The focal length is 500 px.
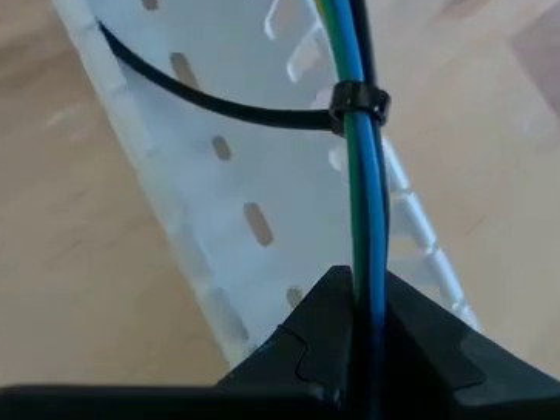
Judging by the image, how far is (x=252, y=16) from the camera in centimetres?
15.5

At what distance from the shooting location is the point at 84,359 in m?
0.136

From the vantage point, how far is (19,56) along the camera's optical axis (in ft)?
0.453

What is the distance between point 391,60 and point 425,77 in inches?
0.53

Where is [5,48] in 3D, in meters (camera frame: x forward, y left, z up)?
(0.137, 0.075, 0.044)

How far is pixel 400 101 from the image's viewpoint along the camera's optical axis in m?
0.166

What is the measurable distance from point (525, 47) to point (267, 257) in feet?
0.405

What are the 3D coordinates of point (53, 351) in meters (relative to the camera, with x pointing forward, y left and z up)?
(0.134, 0.060, -0.037)

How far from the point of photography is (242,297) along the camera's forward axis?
14.8 cm

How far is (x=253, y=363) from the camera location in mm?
63

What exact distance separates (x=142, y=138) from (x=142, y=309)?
0.048 metres

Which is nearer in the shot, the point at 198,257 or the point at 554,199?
the point at 198,257

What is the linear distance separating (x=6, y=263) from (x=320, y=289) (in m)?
0.091

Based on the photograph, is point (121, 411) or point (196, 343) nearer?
point (121, 411)

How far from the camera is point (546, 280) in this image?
173mm

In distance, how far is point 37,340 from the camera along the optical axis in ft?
0.438

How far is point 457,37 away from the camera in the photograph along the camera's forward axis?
0.173 metres

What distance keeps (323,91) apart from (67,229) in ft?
0.281

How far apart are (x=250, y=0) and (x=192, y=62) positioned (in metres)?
0.028

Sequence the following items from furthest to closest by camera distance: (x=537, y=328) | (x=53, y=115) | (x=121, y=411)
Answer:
(x=537, y=328) → (x=53, y=115) → (x=121, y=411)

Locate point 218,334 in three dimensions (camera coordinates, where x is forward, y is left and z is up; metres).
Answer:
(0.145, 0.018, -0.036)

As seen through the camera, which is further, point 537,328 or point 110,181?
point 537,328

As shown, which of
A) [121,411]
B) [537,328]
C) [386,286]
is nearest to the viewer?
[121,411]
